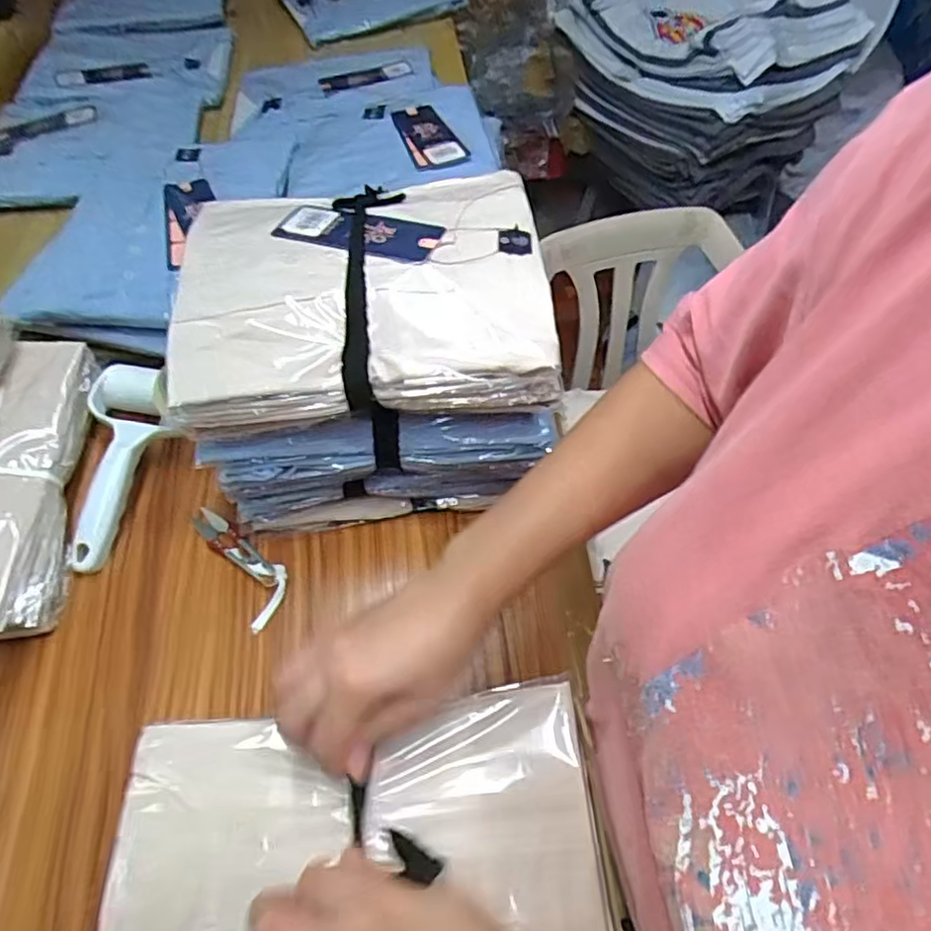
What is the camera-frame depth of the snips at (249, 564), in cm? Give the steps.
Opposite edges: (201, 507), (267, 626)
Real size across the view ≈ 11.0 cm
Size in the image = sqrt((267 - 201)^2 + (626 - 507)^2) = 136 px
Focal length ≈ 670 px
Distance from the camera = focal length * real size / size in the image = 670 * 11.0 / 136 = 54.2 cm
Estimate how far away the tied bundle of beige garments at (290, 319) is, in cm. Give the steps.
Opposite edges: (169, 321), (550, 285)
Real size across the view ≈ 27.6 cm
Size in the image = sqrt((550 - 169)^2 + (321 - 285)^2) = 383 px
Distance from the camera = focal length * real size / size in the image = 670 * 27.6 / 383 = 48.3 cm
